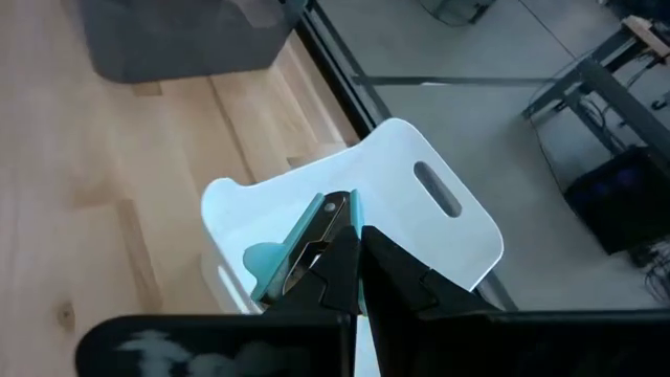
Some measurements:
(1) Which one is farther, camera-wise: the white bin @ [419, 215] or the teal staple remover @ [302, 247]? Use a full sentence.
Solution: Given the white bin @ [419, 215] and the teal staple remover @ [302, 247], the farther one from the lens is the white bin.
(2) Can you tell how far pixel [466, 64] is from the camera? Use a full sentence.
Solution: In camera coordinates, pixel [466, 64] has a depth of 109.3 in.
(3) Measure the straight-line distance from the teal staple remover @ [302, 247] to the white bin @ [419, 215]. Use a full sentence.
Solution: A straight line from the teal staple remover @ [302, 247] to the white bin @ [419, 215] would be 8.2 in long.
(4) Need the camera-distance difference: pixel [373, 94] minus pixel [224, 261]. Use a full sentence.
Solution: The additional distance from the camera to pixel [373, 94], beyond pixel [224, 261], is 73.4 in.
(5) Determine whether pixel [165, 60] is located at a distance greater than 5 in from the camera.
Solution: yes
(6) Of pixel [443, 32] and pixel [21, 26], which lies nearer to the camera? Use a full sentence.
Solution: Comparing how far pixel [443, 32] and pixel [21, 26] are from the camera, the nearer is pixel [21, 26].
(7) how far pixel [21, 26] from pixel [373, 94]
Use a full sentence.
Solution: Between pixel [21, 26] and pixel [373, 94], the distance is 73.6 in.
